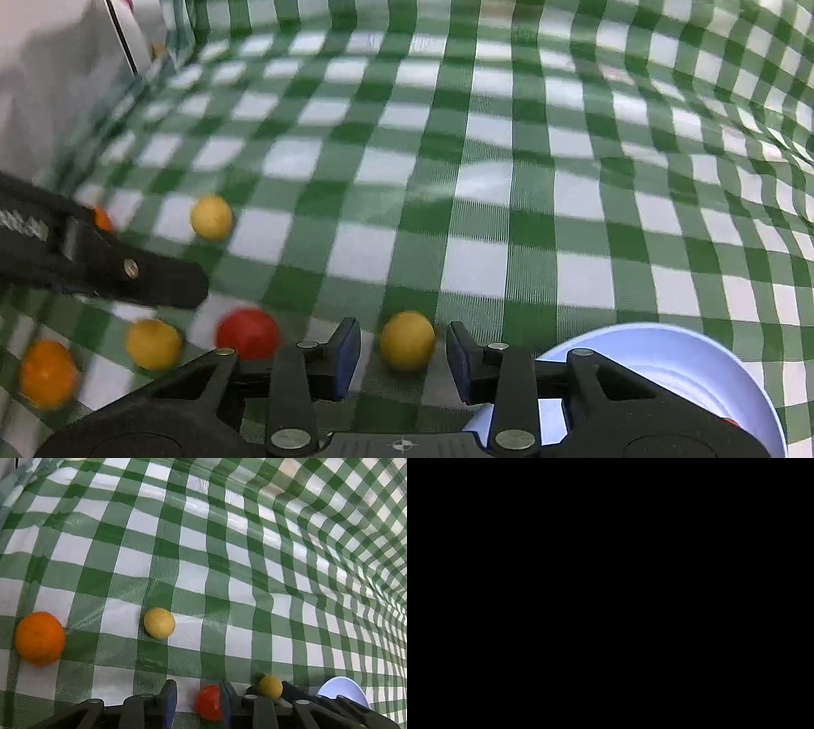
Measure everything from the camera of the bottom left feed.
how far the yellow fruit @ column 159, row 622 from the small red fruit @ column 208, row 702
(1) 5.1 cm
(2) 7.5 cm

2

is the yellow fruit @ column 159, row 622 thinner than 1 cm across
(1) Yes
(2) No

2

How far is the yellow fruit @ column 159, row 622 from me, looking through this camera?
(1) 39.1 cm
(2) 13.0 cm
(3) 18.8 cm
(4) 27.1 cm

3

